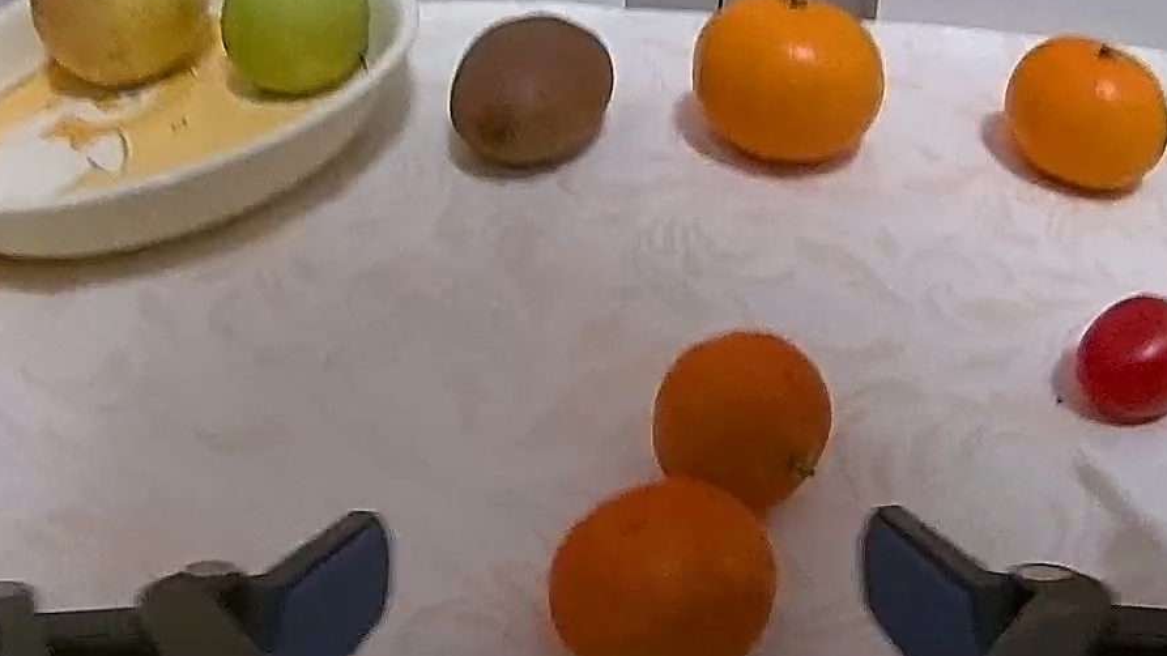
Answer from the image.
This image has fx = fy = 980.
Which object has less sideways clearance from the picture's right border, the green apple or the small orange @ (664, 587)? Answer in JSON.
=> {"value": "the small orange"}
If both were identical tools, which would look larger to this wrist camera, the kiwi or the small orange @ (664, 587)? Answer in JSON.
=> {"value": "the small orange"}
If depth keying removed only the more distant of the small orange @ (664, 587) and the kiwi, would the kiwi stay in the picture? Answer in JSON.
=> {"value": "no"}
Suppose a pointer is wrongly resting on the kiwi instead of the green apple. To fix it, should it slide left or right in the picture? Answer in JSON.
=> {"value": "left"}
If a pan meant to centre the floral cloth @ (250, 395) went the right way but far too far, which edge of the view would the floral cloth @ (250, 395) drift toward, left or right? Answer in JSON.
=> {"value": "right"}
